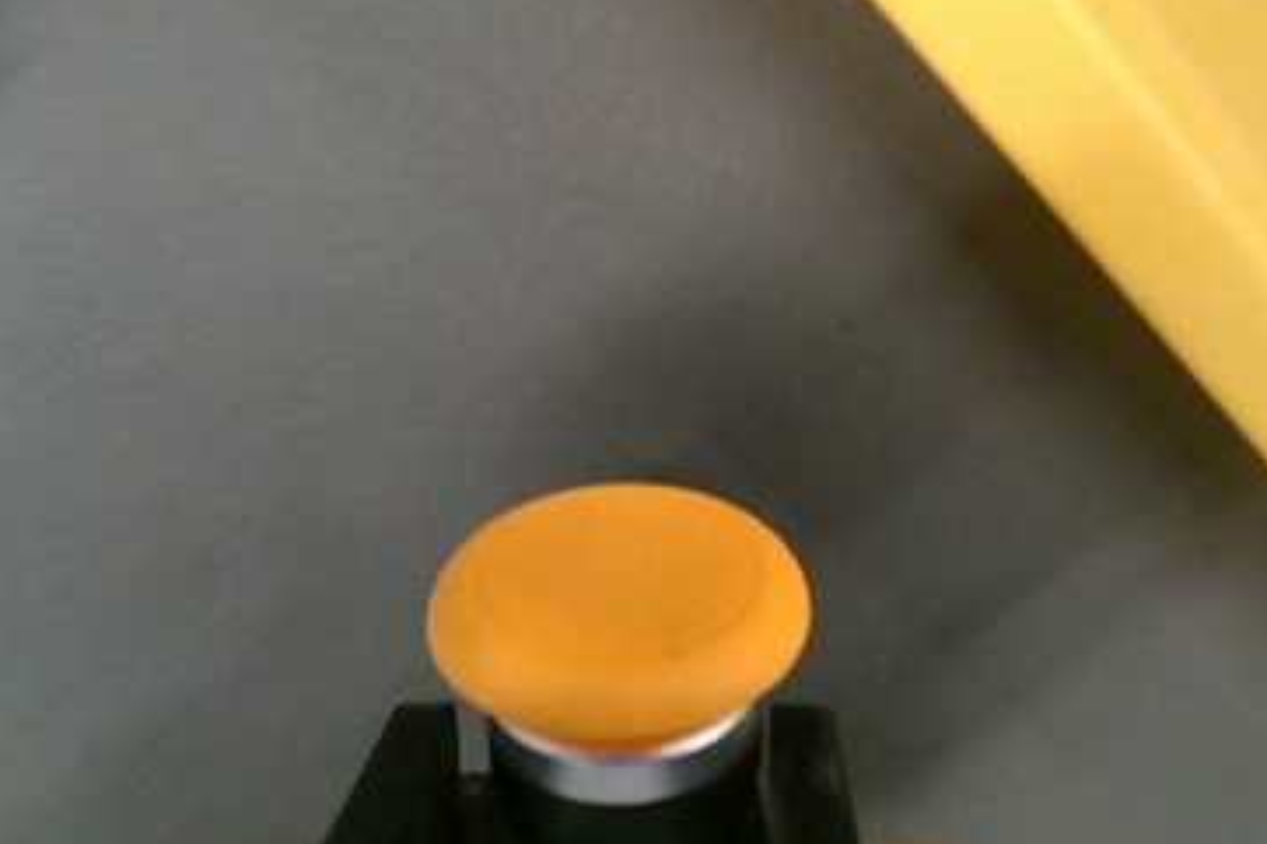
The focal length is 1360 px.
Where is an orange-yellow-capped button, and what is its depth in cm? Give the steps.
Location: (617, 614)
Endpoints: (428, 618), (810, 618)
Apparent size = 810 − 428 = 382 px
Physical size ≈ 3.9 cm
Distance = focal length × physical size ÷ apparent size = 1360 × 3.9 ÷ 382 = 13.9 cm
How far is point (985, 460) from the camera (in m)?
0.18
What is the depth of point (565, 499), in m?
0.15
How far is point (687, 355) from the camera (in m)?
0.17
